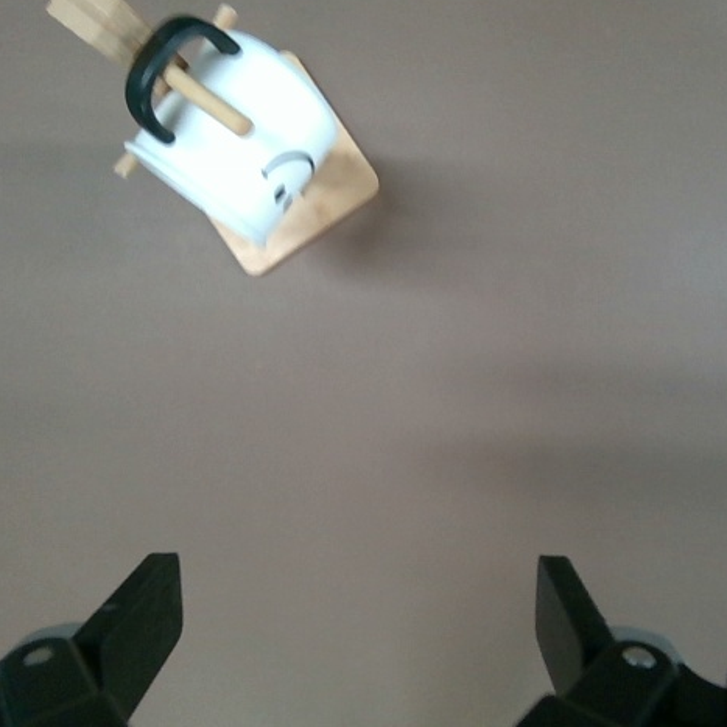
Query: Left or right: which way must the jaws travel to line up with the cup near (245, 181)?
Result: Left
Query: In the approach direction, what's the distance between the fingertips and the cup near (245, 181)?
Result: 16.9 cm
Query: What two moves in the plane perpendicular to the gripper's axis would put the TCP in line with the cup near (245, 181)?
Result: Left 7.1 cm and up 14.3 cm
